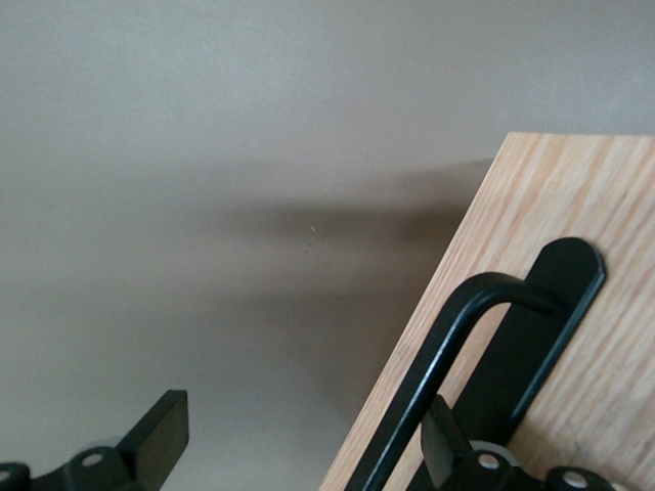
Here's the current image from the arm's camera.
Find the depth of the spot at x=497, y=472. Measure in cm. Tell me briefly. -> Roughly 9.7 cm from the viewpoint.
Could you estimate how far the spot at x=214, y=202 is from the camera in cm? Answer in a sentence. -> That's 35.2 cm.
Camera distance of the spot at x=198, y=24 in cm? Answer in a sentence. -> It's about 31.0 cm away.
How far into the scene is the spot at x=464, y=144, counting from the camera in cm? Tell me briefly. -> About 36.6 cm from the camera.
Range to the spot at x=40, y=429 in cm? Tell me briefly. -> Roughly 39.7 cm.
Which is nearer in depth, the spot at x=209, y=248 or the spot at x=198, y=36? Tell me briefly. -> The spot at x=198, y=36, it seems.
Please estimate how far the spot at x=214, y=202 lies from the spot at x=209, y=248. Measure in cm. Tell me briefly. -> 4.3 cm
